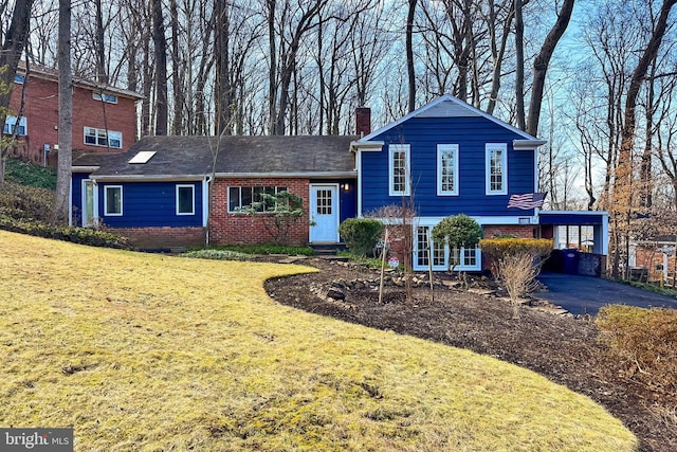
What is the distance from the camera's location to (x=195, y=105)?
28.1 metres

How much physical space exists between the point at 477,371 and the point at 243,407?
98.3 inches

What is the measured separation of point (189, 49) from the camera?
20.6 metres

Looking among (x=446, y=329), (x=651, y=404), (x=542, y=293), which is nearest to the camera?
(x=651, y=404)

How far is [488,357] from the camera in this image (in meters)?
4.87

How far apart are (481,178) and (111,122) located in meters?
21.0

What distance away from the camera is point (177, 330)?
4410 mm

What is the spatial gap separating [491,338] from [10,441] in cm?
498

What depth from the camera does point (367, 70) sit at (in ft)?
95.8

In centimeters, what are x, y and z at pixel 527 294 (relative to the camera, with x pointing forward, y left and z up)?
(977, -432, -157)

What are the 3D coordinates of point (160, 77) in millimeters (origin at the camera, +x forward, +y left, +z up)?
(21906, 9158, 7609)

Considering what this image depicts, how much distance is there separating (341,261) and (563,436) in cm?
894

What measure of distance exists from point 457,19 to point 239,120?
15017 mm

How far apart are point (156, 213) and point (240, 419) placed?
44.9 ft

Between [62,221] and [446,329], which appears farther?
[62,221]

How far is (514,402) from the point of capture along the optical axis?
3.70 meters

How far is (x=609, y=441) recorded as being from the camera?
128 inches

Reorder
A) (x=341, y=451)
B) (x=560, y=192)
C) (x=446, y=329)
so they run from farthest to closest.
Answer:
(x=560, y=192) → (x=446, y=329) → (x=341, y=451)

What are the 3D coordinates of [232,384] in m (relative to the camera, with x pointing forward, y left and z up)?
(3.34, 0.83, -1.24)

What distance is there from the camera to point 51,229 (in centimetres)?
1007

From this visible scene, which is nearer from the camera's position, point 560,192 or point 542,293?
point 542,293

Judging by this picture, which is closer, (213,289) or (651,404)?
(651,404)

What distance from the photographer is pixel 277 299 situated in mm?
6824
